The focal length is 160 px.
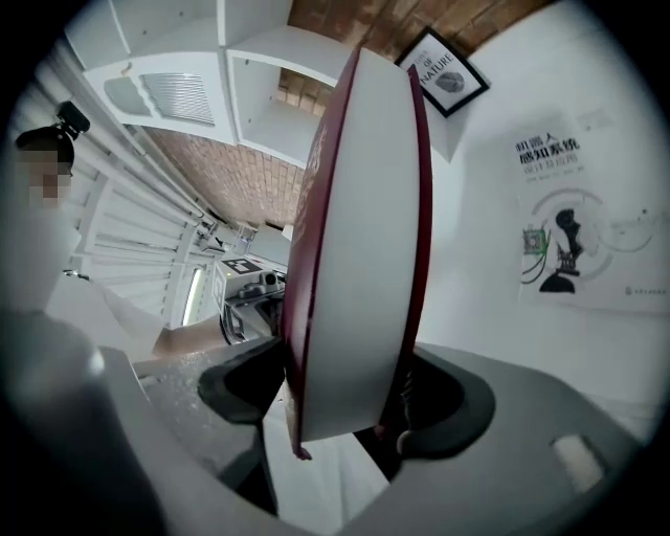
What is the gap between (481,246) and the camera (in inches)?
7.32

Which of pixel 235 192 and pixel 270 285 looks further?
pixel 235 192

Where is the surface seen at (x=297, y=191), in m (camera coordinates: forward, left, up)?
(1.188, 0.331, 0.601)

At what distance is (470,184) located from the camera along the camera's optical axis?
0.716 ft

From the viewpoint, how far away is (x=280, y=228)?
236.3 cm

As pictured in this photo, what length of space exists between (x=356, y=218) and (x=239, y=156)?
1.308m

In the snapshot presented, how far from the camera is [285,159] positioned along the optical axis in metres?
0.427

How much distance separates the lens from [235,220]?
282.1 cm

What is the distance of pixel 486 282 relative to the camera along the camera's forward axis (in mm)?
168

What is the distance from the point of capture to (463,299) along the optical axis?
0.632ft

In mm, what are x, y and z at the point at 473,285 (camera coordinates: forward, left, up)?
(184, -190, -28)

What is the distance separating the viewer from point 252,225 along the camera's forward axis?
9.095ft

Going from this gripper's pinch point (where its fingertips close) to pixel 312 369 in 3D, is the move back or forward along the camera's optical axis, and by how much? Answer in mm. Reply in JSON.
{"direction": "back", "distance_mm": 51}

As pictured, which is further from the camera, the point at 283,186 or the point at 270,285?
the point at 283,186

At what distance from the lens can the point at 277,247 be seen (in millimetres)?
2295

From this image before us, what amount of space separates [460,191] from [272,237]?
240.6cm

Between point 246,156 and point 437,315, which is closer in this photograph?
point 437,315

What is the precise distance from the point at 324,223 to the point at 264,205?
77.09 inches

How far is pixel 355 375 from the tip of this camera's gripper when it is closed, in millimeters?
51

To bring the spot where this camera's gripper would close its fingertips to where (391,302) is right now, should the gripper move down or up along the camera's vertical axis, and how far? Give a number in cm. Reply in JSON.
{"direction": "up", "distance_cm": 3.9}

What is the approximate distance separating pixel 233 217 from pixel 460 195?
3.308m

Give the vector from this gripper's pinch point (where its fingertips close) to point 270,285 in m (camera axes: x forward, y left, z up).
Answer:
(0.128, 0.099, 0.023)

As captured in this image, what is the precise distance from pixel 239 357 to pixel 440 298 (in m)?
0.269

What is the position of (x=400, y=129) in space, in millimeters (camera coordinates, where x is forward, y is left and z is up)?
(60, -30, 66)

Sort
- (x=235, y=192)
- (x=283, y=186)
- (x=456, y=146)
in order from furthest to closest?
(x=235, y=192) → (x=283, y=186) → (x=456, y=146)

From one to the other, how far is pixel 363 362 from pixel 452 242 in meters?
0.266

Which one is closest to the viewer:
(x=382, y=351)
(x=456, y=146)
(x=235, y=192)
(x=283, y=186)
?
(x=382, y=351)
